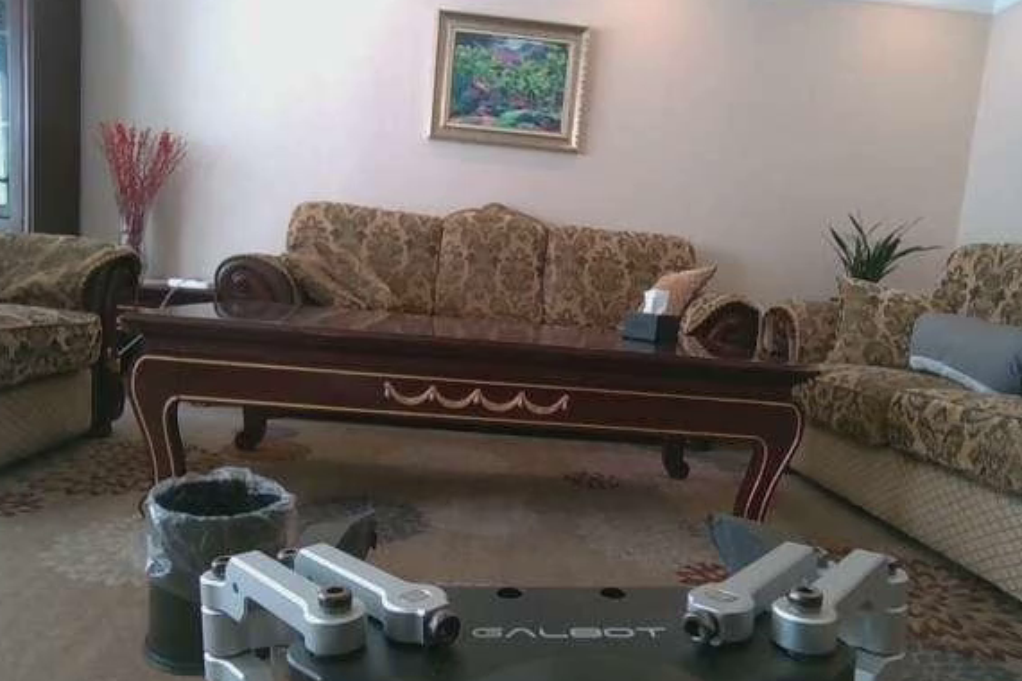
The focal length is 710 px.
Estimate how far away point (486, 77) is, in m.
3.635
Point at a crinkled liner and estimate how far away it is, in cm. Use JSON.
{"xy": [185, 540], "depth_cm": 107.0}
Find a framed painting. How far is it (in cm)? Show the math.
Position in the image: (508, 74)
Endpoints: (435, 74), (585, 89)
Apparent size = √((585 - 435)² + (89 - 74)²) = 151 px
Real size ≈ 78.2 cm
Depth = focal length × real size / apparent size = 710 × 78.2 / 151 = 367.7 cm
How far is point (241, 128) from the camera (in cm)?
361.2
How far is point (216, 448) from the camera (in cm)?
236.2
